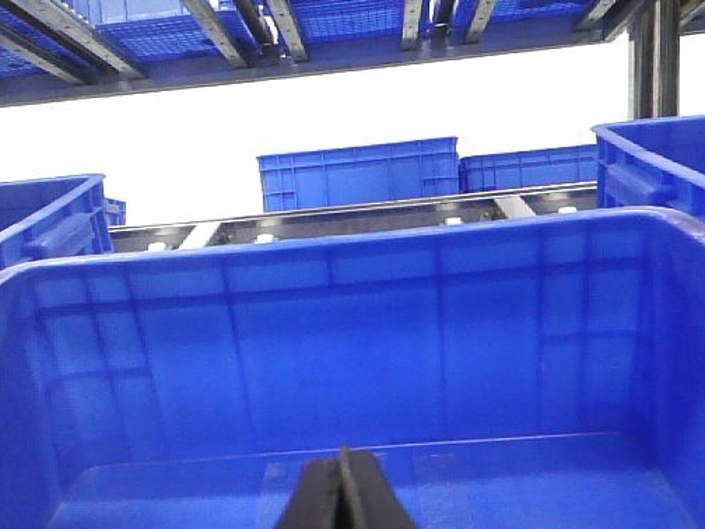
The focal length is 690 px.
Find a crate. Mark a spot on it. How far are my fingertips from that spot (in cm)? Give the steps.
Where the fingertips would meet: at (345, 508), depth ≈ 11.7 cm
Crate: at (417, 168), depth ≈ 147.4 cm
Ahead = object depth - fingertip depth = 147.4 - 11.7 = 135.7 cm
Right of the fingertips ≈ 18.9 cm
Down from the fingertips ≈ -35.5 cm
Distance = sqrt(ahead^2 + right^2 + down^2) = sqrt(135.7^2 + 18.9^2 + (-35.5)^2) = 141.5 cm
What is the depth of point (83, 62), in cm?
196.7
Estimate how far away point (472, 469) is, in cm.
46.5
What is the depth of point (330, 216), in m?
1.125
